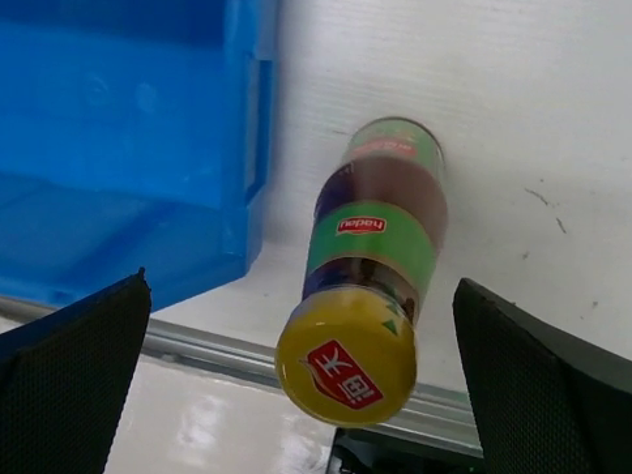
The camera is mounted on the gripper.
The spot at x=451, y=315 appears at a camera distance of 32cm.
The spot at x=26, y=145 and the spot at x=400, y=349 differ in depth, and the closer of them is the spot at x=400, y=349.
Between the spot at x=299, y=384 and the spot at x=422, y=81, the one more in the foreground is the spot at x=299, y=384.
The estimated depth of the spot at x=569, y=415 from the camera is 8cm.
The segment joining the spot at x=299, y=384 and the spot at x=26, y=145 has a length of 29cm.
In the real scene, the spot at x=566, y=334 and the spot at x=451, y=315 are separated by 23cm, point to point.
